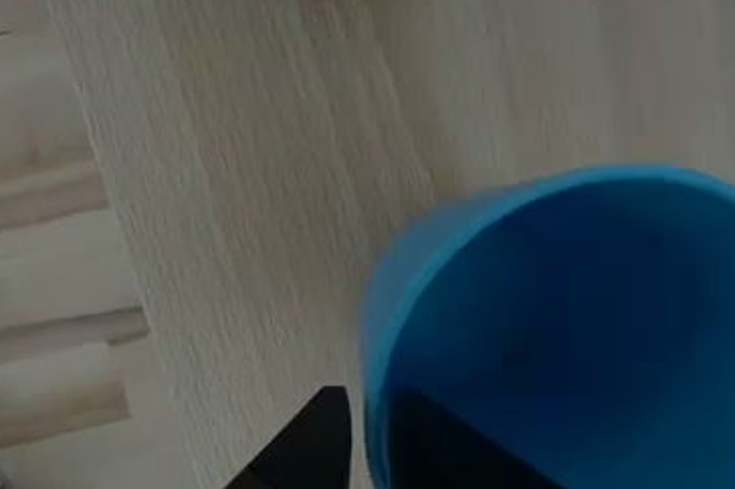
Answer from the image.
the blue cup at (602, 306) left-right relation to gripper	right
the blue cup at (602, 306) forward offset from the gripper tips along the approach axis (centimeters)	4.5
